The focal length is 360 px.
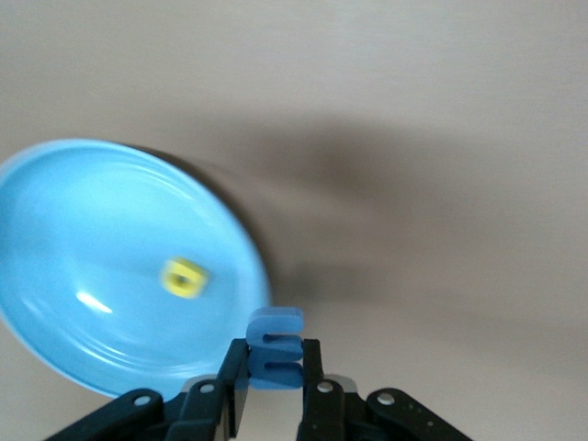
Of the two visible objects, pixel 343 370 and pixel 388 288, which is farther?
pixel 343 370

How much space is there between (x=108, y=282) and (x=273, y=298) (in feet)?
0.392

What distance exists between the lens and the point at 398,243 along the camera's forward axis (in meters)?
0.225

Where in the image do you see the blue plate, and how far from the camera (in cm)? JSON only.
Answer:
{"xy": [93, 231], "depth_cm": 24.2}

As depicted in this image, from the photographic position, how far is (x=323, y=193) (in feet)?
0.718

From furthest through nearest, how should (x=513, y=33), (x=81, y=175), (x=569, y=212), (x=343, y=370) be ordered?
(x=343, y=370) → (x=81, y=175) → (x=569, y=212) → (x=513, y=33)

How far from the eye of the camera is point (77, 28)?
0.201 m

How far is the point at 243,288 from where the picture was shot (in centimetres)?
23.8

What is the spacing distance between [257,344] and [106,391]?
0.196m

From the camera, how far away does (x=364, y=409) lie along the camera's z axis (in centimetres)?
11.2

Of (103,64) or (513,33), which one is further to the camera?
(103,64)

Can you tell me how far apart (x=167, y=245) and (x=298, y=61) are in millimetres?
143

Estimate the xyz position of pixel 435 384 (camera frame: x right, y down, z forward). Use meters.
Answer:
(0.103, 0.119, 0.263)

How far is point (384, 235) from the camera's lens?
22.4 cm

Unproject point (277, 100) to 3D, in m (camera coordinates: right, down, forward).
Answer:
(-0.011, -0.070, 0.202)

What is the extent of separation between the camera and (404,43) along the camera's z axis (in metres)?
0.184

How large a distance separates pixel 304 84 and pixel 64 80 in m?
0.145

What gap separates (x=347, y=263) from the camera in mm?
235
